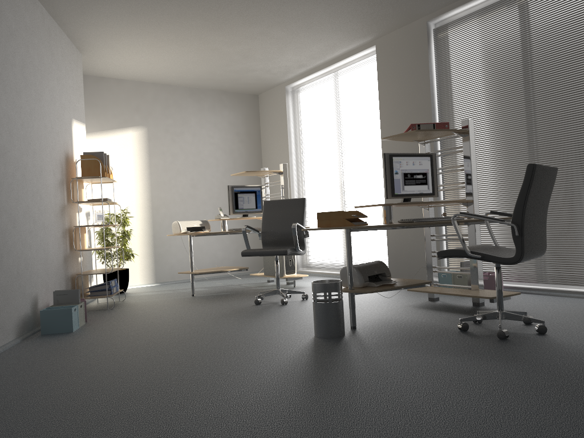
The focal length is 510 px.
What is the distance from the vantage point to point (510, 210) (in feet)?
16.2

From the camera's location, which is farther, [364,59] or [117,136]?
[117,136]

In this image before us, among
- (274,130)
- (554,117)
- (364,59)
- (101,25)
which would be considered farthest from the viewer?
(274,130)

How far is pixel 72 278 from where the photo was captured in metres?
5.30

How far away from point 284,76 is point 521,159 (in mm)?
3917

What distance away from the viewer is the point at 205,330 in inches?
152

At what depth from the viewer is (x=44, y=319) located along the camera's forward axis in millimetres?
4061

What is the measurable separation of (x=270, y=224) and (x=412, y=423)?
11.9 ft

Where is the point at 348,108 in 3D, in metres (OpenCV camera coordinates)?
(0.76, -1.48, 6.79)

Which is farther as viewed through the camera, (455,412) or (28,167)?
(28,167)

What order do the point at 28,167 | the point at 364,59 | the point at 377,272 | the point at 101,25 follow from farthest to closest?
1. the point at 364,59
2. the point at 101,25
3. the point at 28,167
4. the point at 377,272

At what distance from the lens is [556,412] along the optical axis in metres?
1.91

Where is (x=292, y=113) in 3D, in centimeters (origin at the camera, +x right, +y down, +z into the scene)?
(0, -165, 795)

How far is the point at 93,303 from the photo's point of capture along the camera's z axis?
5772 millimetres

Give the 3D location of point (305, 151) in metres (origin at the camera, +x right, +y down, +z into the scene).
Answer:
(0.21, -1.04, 7.84)

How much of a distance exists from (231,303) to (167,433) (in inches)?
129

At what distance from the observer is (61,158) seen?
5.17m

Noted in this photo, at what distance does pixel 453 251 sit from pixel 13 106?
3510 millimetres

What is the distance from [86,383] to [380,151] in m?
4.63

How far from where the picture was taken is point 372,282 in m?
3.69

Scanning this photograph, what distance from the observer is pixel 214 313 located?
15.1 ft

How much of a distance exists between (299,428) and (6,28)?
3.81 meters

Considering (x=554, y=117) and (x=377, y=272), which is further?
(x=554, y=117)
